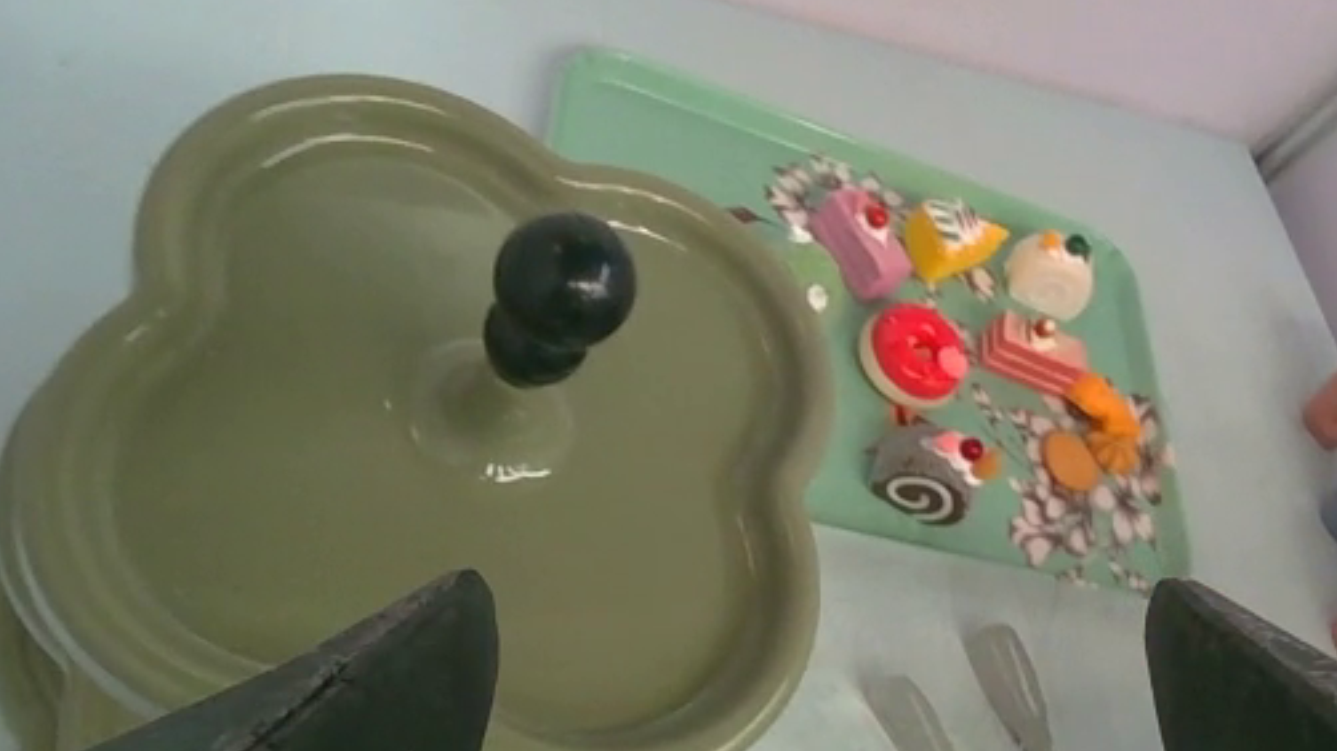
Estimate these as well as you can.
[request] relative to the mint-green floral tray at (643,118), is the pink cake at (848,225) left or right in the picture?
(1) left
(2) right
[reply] (2)
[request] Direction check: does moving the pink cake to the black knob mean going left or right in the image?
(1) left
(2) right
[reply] (1)
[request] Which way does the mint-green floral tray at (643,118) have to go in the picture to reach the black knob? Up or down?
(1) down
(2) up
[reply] (1)
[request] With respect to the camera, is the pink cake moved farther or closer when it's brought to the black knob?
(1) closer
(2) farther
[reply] (1)
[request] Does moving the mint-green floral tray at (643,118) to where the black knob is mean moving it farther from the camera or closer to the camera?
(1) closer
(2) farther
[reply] (1)
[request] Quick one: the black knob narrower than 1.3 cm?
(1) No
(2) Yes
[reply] (1)
